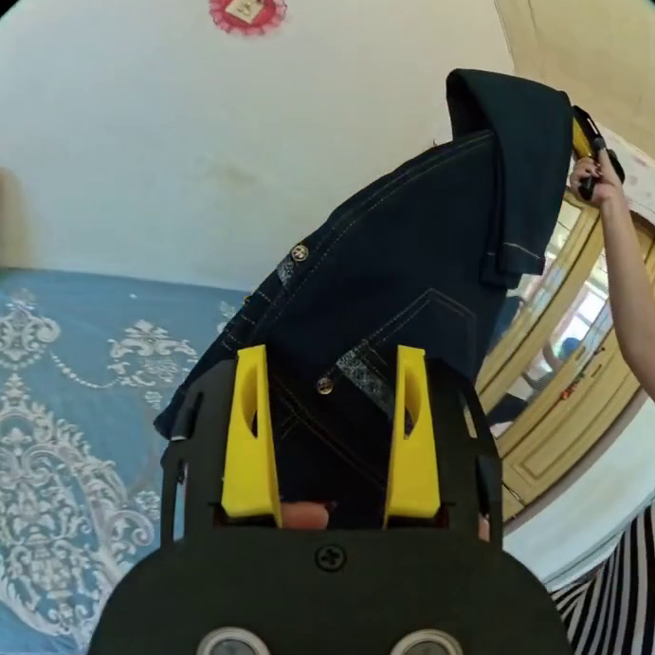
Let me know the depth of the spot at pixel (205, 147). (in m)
About 0.695 metres
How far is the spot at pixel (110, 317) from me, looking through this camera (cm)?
About 57.0 centimetres
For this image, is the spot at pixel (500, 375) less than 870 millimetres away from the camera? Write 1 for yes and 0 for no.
0
